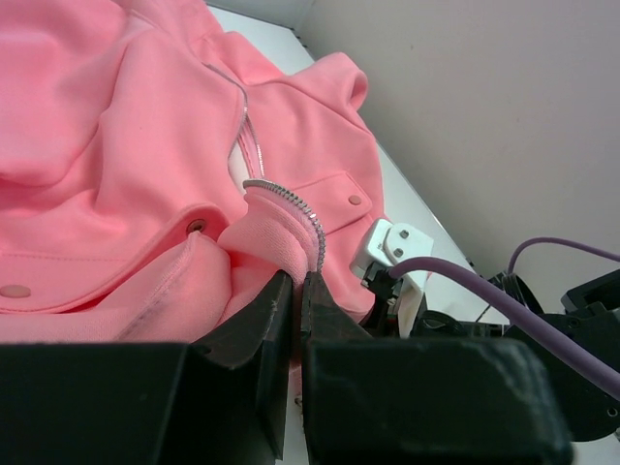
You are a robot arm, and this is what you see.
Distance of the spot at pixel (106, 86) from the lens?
I'd estimate 14.5 in.
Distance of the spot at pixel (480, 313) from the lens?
I'd estimate 23.8 in.
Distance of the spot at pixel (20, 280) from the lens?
I'd estimate 9.8 in.
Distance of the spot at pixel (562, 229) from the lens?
I'd estimate 25.8 in.
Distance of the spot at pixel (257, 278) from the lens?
I'd estimate 6.2 in.
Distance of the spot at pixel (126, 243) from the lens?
I'd estimate 12.2 in.
